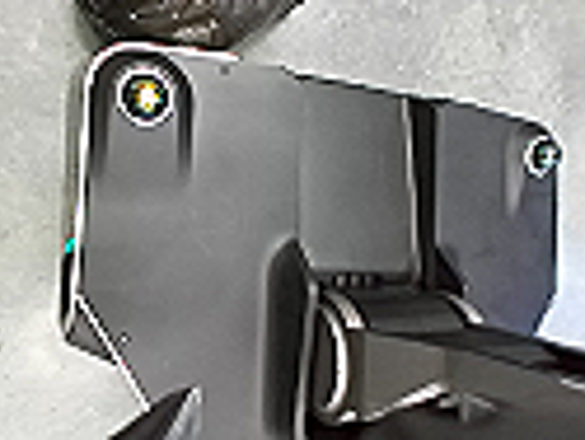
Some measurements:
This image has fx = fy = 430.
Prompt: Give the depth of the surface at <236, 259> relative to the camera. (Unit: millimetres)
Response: Roughly 442 mm from the viewpoint.

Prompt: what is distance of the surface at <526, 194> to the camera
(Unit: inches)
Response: Depth: 25.1 in.

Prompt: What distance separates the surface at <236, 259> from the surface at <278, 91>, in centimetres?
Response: Around 19.1 cm, point to point.

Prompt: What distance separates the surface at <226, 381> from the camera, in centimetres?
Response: 42.6 cm from the camera.

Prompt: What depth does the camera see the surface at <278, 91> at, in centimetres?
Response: I'd estimate 46.9 cm.

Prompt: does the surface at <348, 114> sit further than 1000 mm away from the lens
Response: no

